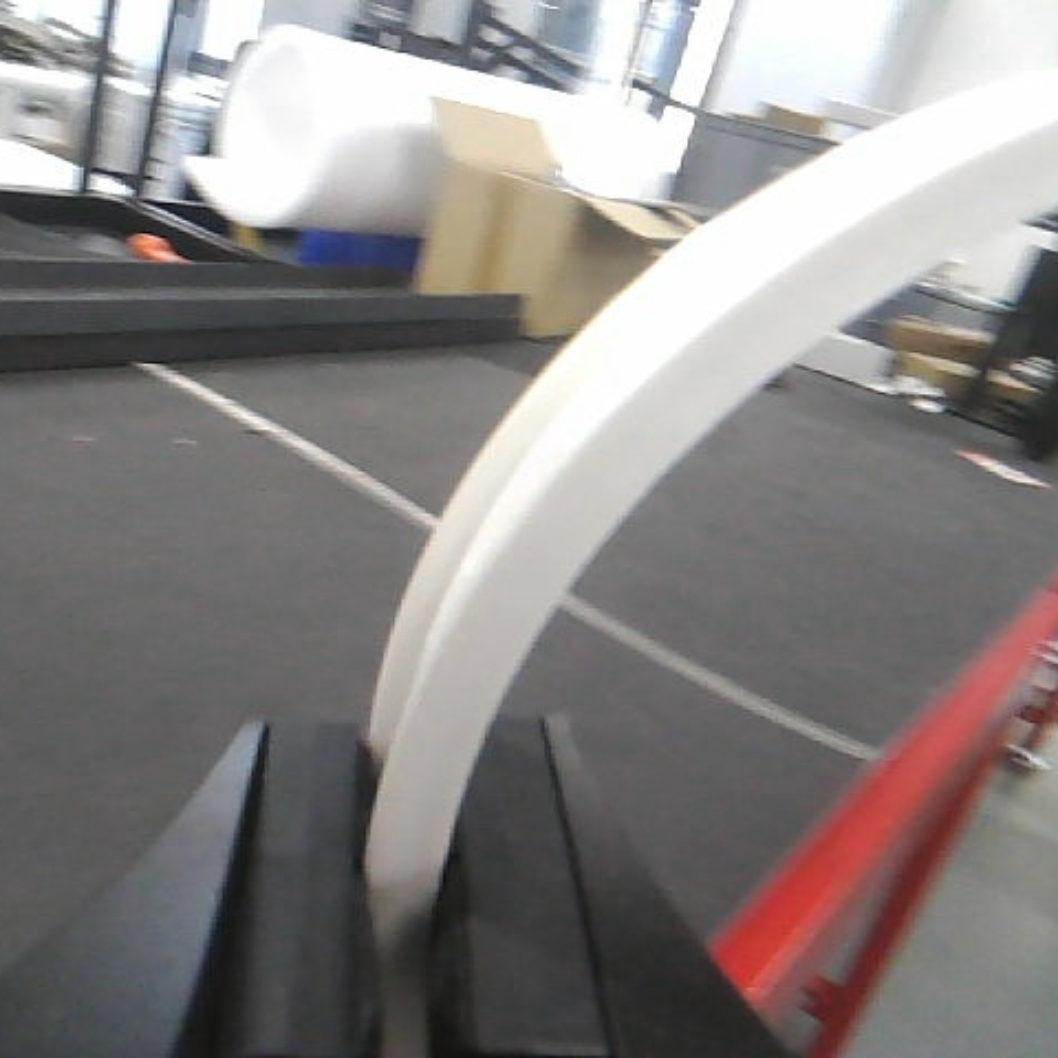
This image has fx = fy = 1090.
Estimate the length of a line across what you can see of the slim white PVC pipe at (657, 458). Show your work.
True size ≈ 8.3 cm
Edge pixels: (376, 755), (1017, 78)
Apparent size = √((1017 − 376)² + (755 − 78)²) = 932 px
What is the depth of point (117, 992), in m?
0.075
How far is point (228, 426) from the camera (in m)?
1.144
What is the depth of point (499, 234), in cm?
191.4
